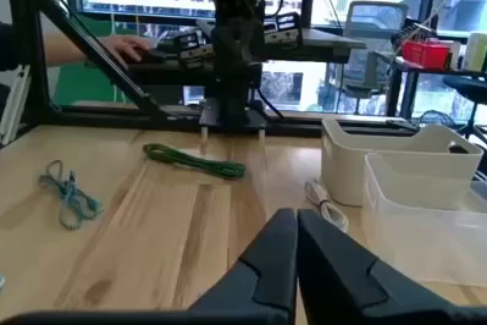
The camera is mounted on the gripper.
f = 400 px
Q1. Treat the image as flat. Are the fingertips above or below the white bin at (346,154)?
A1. below

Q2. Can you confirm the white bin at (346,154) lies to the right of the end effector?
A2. yes

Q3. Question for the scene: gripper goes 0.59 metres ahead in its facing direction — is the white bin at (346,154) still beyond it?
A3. no

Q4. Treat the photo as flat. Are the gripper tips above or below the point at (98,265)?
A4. above

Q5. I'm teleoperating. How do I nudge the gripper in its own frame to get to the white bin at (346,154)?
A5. 0.091 metres right, 0.116 metres down, 0.364 metres forward

